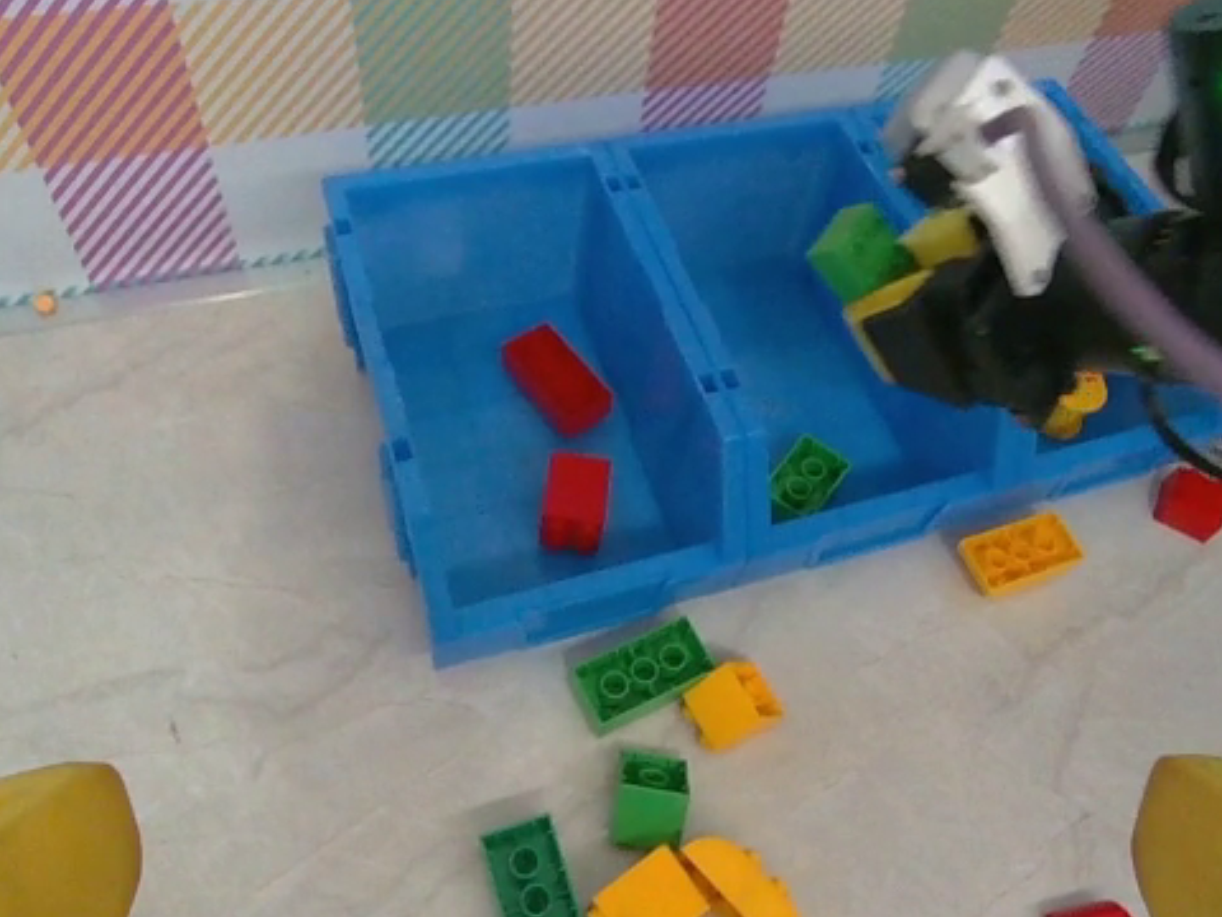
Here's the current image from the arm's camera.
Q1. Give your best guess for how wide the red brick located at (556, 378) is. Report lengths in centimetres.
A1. about 3.7 centimetres

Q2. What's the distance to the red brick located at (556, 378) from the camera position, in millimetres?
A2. about 563 millimetres

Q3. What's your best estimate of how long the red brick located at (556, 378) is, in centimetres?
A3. about 7.2 centimetres

